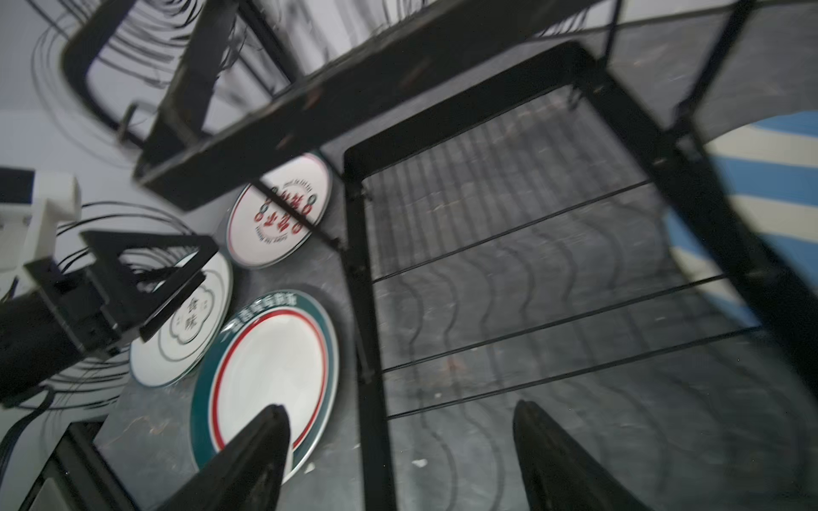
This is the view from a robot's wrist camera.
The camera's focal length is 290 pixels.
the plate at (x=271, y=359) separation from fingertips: 0.31 m.
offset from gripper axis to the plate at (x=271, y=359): 0.16 m left; 0.18 m down.
